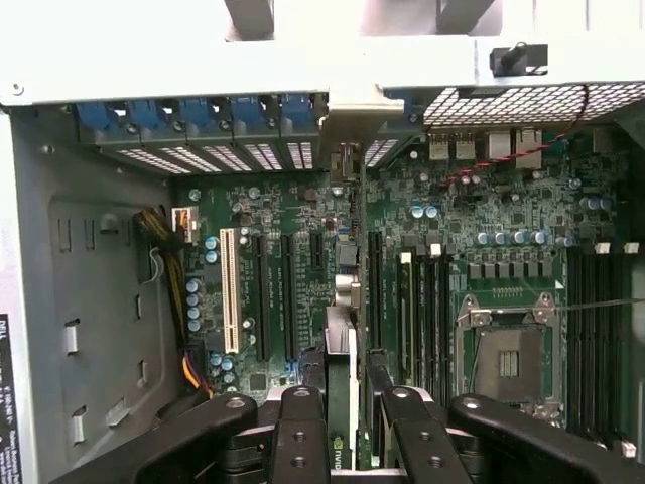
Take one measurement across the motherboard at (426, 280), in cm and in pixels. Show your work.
Real size ≈ 31.2 cm
Endpoints: (186, 284), (625, 278)
Size in the image = sqrt((625 - 186)^2 + (284 - 278)^2) = 439 px
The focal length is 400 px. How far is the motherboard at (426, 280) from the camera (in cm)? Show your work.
Depth = focal length * real size / size in the image = 400 * 31.2 / 439 = 28.4 cm
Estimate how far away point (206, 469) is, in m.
0.092
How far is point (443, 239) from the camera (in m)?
0.282
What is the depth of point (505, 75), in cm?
13.2
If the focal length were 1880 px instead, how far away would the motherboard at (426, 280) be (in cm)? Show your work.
Depth = focal length * real size / size in the image = 1880 * 31.2 / 439 = 133.6 cm
